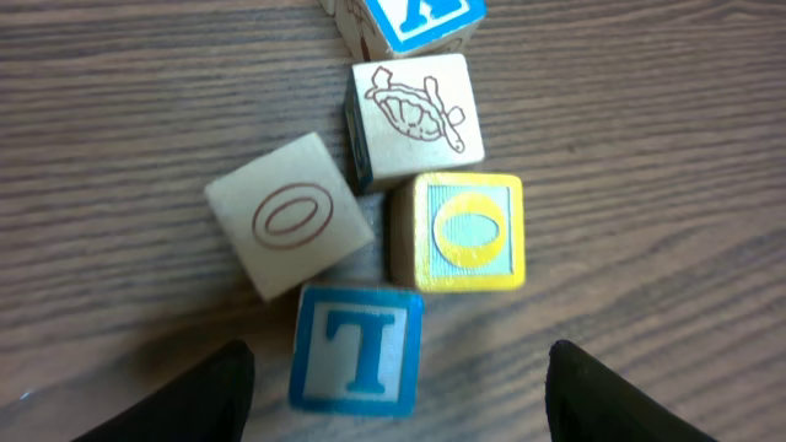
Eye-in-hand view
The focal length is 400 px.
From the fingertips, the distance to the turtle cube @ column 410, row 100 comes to 2.5 inches.
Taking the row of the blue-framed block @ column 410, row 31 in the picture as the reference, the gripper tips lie below it.
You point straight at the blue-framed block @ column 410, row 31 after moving 0.2 inches right and 2.8 inches up.
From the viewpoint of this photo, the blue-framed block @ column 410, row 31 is 4.0 inches away.
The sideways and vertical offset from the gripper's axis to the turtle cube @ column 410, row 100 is 0.2 inches right and 2.2 inches up.
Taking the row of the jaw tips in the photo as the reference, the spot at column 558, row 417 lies below it.
